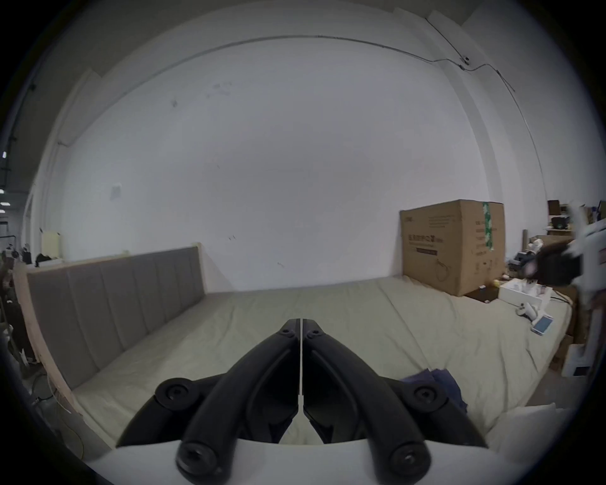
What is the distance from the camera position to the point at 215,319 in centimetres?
74.1

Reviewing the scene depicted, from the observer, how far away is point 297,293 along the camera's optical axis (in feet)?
3.574

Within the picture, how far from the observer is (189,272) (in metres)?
0.980

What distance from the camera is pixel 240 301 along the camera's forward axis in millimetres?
1003

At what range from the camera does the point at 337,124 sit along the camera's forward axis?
1.194 m

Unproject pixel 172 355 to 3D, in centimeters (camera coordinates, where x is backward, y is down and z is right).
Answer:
(-42.3, 38.2, -44.7)

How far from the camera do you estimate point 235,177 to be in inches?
46.81

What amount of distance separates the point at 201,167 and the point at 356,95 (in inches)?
56.78

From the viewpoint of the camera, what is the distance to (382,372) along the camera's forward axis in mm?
354

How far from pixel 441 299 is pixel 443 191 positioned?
111.0 centimetres

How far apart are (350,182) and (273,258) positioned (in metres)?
0.775

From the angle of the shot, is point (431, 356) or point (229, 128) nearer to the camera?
point (431, 356)

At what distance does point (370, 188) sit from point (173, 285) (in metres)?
1.432

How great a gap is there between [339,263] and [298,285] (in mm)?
328

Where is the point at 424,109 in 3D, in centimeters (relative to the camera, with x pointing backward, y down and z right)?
(-119.0, -135.0, 122.6)

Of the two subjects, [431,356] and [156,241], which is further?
[156,241]

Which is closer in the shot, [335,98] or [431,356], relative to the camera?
[431,356]

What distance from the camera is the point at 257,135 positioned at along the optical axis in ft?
3.867

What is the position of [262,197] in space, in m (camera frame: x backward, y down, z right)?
(-1.206, -0.317, -0.285)

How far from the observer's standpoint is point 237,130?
1169mm

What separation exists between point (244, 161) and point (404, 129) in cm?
137.4
